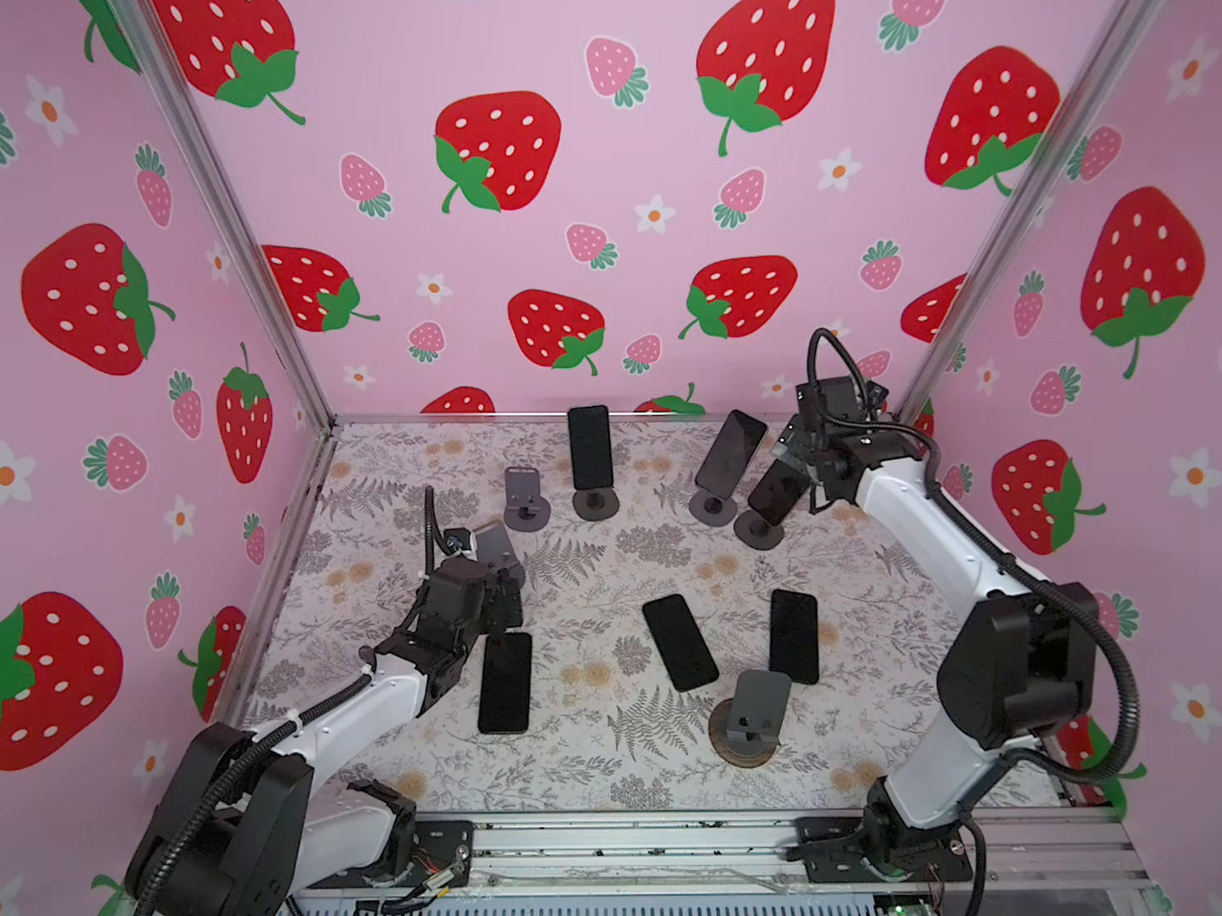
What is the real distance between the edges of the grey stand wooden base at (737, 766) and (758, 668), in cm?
15.6
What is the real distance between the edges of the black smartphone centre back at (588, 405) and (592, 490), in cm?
14.5
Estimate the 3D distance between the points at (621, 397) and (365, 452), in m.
0.516
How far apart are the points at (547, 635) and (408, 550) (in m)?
0.290
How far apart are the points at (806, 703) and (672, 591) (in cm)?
25.1
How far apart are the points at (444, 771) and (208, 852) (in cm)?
42.3
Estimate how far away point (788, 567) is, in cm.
102.2
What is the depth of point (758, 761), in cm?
82.3
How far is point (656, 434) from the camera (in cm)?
121.6
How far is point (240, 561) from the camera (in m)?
1.003
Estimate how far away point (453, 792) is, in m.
0.805
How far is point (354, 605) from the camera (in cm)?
97.6
